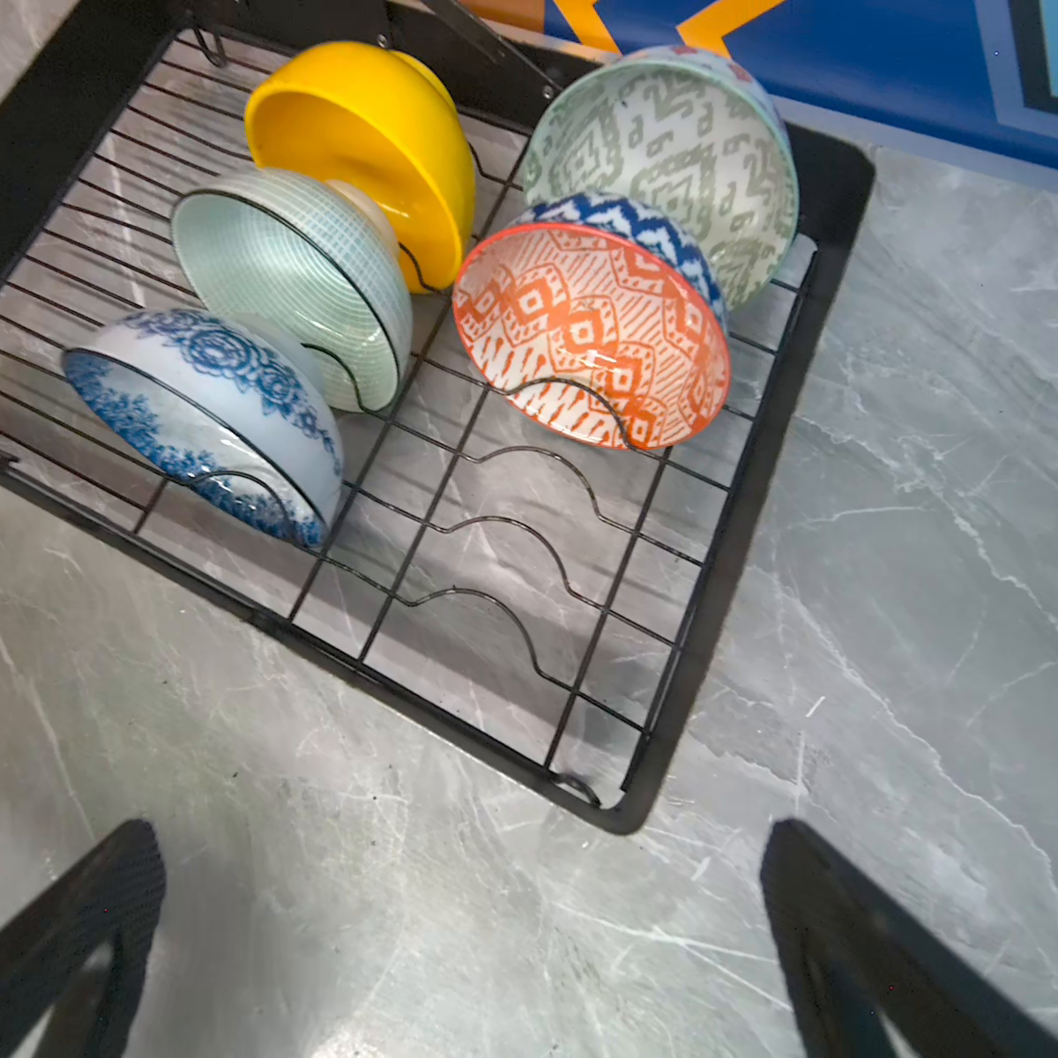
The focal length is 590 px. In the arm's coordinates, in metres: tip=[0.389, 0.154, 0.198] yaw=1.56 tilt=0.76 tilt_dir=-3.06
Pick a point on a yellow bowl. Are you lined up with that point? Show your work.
Yellow bowl: at (370, 93)
Spot straight below the gripper: (496, 766)
Error right in the image ≈ -0.043 m
Error up in the image ≈ 0.234 m
Image right, in the arm's axes = (cos(yaw), sin(yaw)) = (cos(1.56), sin(1.56)) = (0.011, 1.000)
Image up, in the arm's axes = (-sin(yaw), cos(yaw)) = (-1.000, 0.011)
Move = error right × image right + error up × image up = -0.043 × (0.011, 1.000) + 0.234 × (-1.000, 0.011) = (-0.234, -0.040) m
Goal = tip + move = (0.389, 0.154) + (-0.234, -0.040) = (0.155, 0.114) m
Length of the move = √((-0.234)² + (-0.040)²) = 0.237 m
Lined up (within 0.02 m)? 0.237 ≥ 0.02, so no
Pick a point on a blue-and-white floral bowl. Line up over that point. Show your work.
Blue-and-white floral bowl: at (188, 380)
Spot straight below the gripper: (496, 766)
Error right in the image ≈ -0.097 m
Error up in the image ≈ 0.118 m
Image right, in the arm's axes = (cos(yaw), sin(yaw)) = (cos(1.56), sin(1.56)) = (0.011, 1.000)
Image up, in the arm's axes = (-sin(yaw), cos(yaw)) = (-1.000, 0.011)
Move = error right × image right + error up × image up = -0.097 × (0.011, 1.000) + 0.118 × (-1.000, 0.011) = (-0.119, -0.096) m
Goal = tip + move = (0.389, 0.154) + (-0.119, -0.096) = (0.270, 0.058) m
Length of the move = √((-0.119)² + (-0.096)²) = 0.153 m
Already lined up (within 0.02 m)? 0.153 ≥ 0.02, so no
